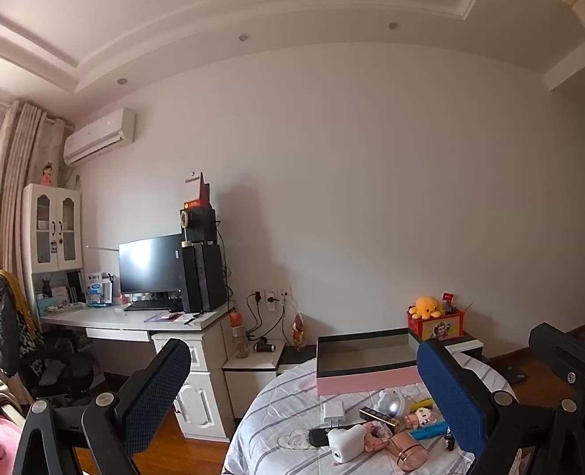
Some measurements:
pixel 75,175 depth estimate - 196.2 centimetres
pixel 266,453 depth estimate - 34.1 centimetres
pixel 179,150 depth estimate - 182.6 centimetres
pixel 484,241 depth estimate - 155.5 centimetres
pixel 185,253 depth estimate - 139.4 centimetres
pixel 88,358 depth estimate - 140.5 centimetres
